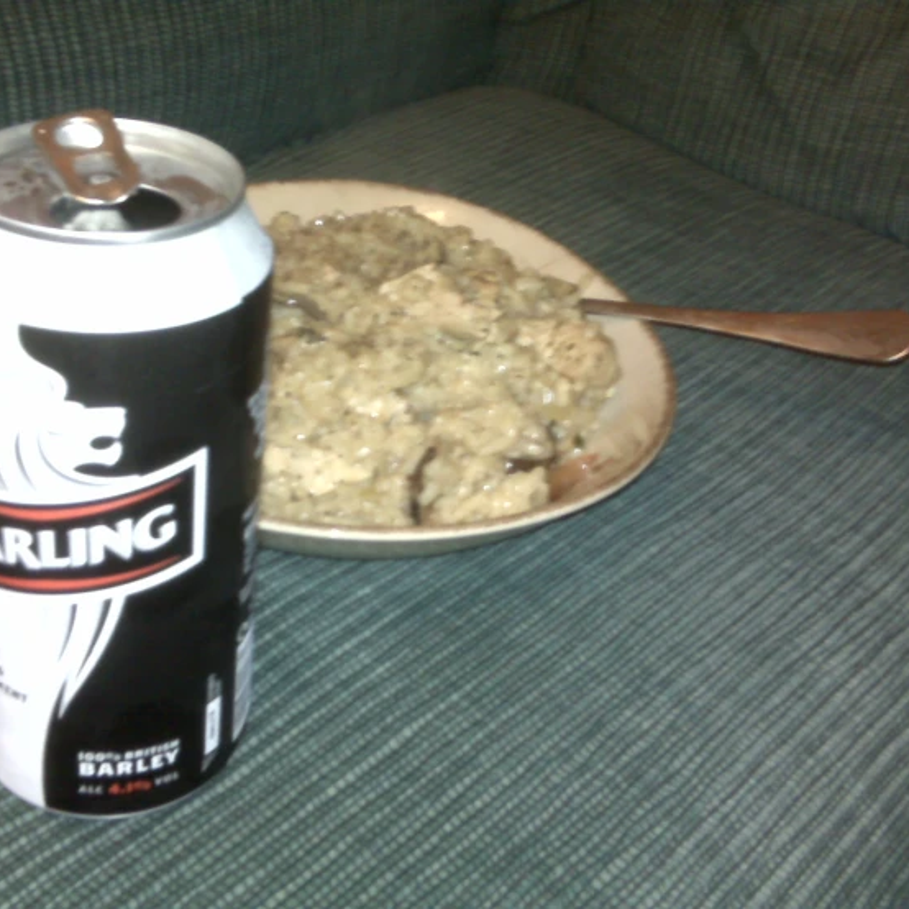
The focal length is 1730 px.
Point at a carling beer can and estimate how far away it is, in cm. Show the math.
Position in the image: (100, 450)
Edges: (95, 110), (110, 814)
Size in pixels = √((110 − 95)² + (814 − 110)²) = 704 px
True size ≈ 13.9 cm
Depth = focal length × true size / size in pixels = 1730 × 13.9 / 704 = 34.2 cm
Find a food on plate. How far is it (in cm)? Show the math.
Position in the image: (420, 374)
Edges: (273, 342), (598, 417)
Size in pixels = √((598 − 273)² + (417 − 342)²) = 334 px
True size ≈ 9.2 cm
Depth = focal length × true size / size in pixels = 1730 × 9.2 / 334 = 47.7 cm
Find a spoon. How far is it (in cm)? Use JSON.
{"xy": [791, 328], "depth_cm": 52.7}
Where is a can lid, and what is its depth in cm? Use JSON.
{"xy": [95, 179], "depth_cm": 33.4}
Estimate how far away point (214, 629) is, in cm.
37.0
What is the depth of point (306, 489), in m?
0.444
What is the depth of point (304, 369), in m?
0.459
